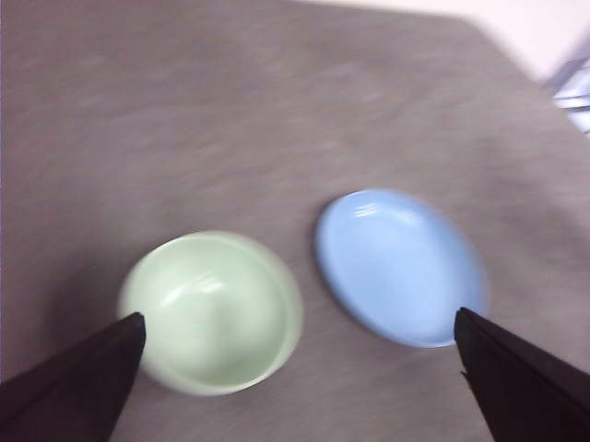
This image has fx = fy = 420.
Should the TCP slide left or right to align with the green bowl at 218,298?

left

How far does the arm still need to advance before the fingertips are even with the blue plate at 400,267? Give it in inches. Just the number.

13.4

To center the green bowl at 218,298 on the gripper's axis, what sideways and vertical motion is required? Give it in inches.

3.2 to the left, then 5.5 down

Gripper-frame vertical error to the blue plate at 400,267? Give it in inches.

6.0 down

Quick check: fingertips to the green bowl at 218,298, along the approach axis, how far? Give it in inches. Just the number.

9.7

